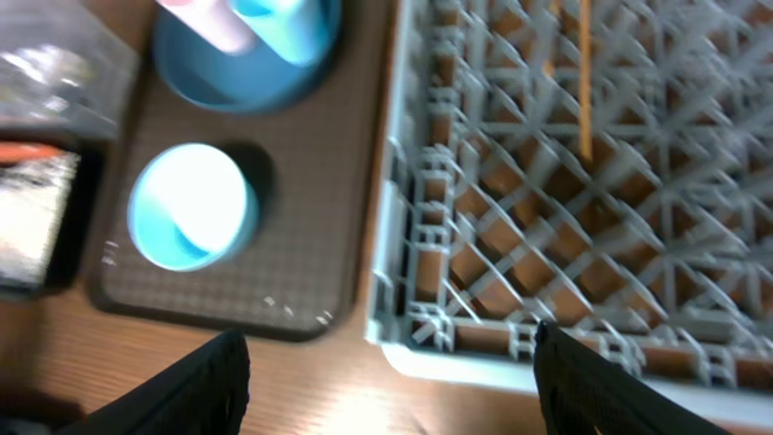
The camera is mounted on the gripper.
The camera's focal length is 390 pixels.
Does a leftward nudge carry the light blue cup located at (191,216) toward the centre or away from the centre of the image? Away from the centre
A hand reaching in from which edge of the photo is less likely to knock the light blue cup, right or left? Right
